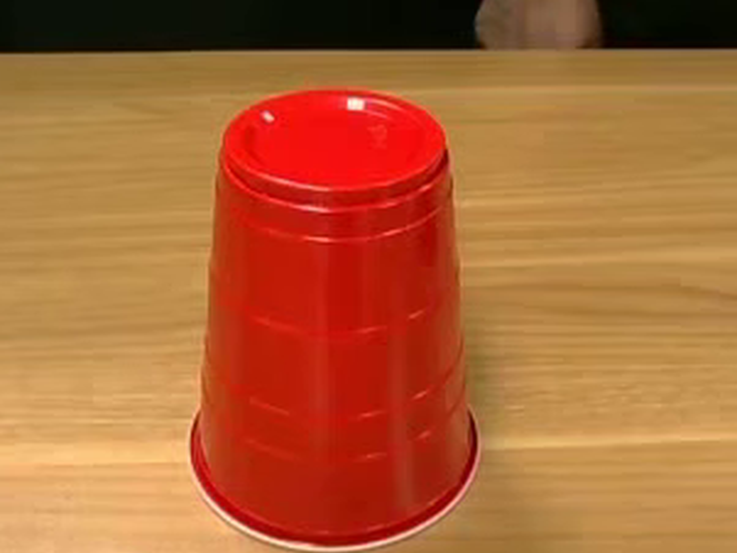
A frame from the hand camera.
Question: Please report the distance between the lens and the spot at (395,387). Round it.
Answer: 26 cm

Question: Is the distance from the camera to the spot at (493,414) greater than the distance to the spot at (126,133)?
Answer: no

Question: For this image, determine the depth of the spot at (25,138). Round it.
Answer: 49 cm

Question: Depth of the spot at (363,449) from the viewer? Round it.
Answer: 27 cm

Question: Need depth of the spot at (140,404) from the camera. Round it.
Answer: 33 cm

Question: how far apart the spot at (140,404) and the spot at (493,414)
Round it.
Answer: 12 cm

